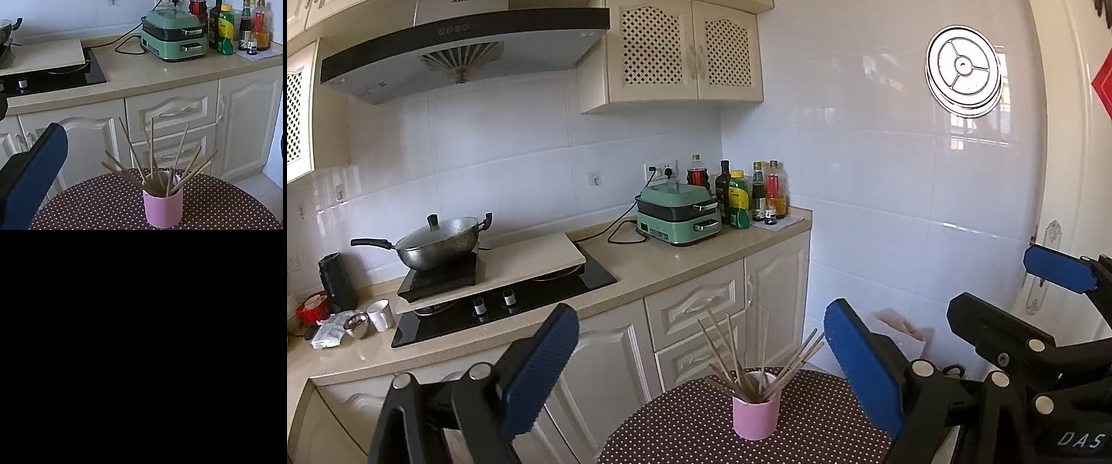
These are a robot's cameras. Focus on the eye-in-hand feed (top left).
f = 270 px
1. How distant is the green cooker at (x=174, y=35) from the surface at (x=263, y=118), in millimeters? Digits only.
651
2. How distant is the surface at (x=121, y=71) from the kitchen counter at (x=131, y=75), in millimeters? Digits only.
64
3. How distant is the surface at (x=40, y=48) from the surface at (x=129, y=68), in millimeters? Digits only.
438
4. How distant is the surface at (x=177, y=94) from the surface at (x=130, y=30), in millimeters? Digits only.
576
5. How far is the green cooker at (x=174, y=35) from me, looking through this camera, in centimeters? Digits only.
106.8
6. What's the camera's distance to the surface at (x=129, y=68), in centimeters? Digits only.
110.4
